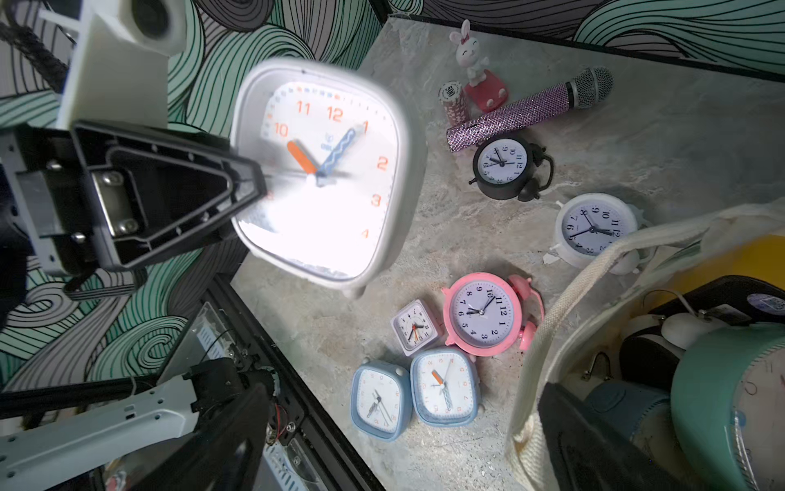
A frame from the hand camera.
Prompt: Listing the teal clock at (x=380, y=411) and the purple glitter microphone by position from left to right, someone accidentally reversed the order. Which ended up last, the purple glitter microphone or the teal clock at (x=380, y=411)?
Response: The teal clock

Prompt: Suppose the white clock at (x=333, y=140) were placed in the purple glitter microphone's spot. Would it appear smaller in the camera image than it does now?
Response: Yes

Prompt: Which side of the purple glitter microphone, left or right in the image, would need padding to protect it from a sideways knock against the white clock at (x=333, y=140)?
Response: Left

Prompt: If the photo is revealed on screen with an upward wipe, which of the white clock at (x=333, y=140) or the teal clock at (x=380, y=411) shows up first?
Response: The teal clock

